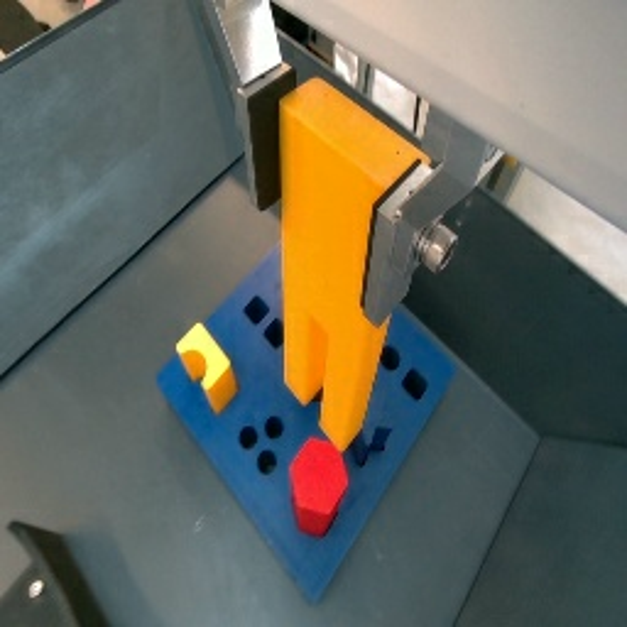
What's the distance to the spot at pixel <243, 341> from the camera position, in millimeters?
Looks like 420mm.

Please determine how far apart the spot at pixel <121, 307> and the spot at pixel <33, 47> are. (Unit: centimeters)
24.9cm or so.

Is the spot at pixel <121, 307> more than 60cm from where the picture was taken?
No.

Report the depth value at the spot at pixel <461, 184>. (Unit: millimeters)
Approximately 98mm.

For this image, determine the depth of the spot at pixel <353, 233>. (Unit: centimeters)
13.3cm.

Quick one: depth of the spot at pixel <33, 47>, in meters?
Depth: 0.449m.

